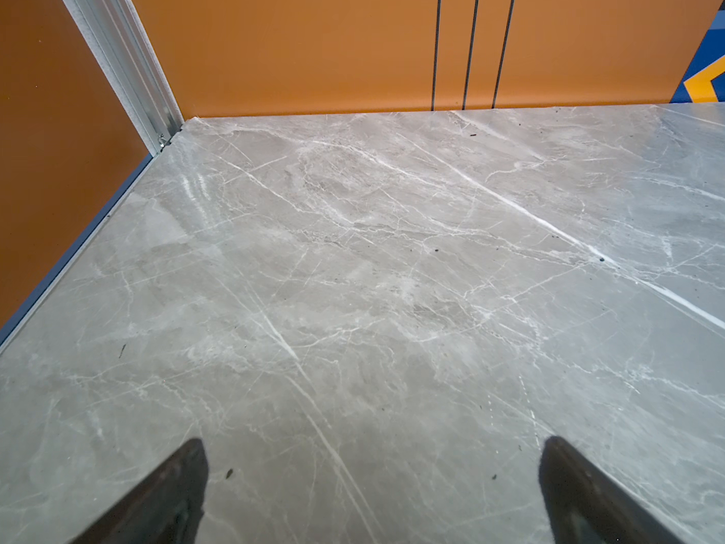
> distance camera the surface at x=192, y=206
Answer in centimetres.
30.6 cm
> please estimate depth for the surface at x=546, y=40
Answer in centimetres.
35.4 cm
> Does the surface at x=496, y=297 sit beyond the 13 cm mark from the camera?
yes
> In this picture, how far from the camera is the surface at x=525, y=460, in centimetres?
16.0 cm
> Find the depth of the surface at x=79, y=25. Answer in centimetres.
35.2 cm
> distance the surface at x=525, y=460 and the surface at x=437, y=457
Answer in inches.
1.6 in
